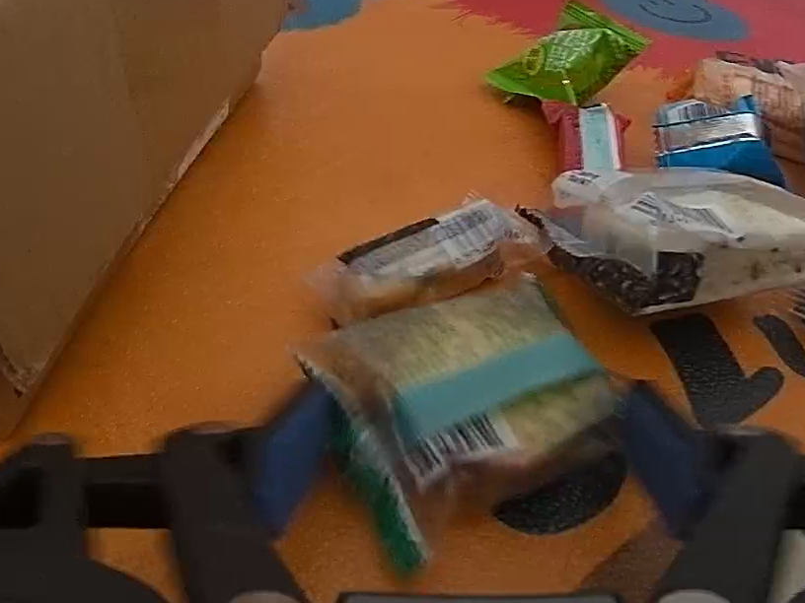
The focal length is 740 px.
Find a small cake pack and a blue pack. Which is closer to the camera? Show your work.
Small cake pack: pixel (421, 258), depth ≈ 18.0 cm
Blue pack: pixel (715, 135), depth ≈ 24.0 cm
Comparison: 18.0 < 24.0
Closer to the camera: small cake pack
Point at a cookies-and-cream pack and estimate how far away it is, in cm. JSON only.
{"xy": [686, 243], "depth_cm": 17.0}
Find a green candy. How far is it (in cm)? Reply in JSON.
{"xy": [567, 56], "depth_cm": 27.6}
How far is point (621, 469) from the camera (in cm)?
15.6
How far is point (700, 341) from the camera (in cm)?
19.4
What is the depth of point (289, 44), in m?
0.314
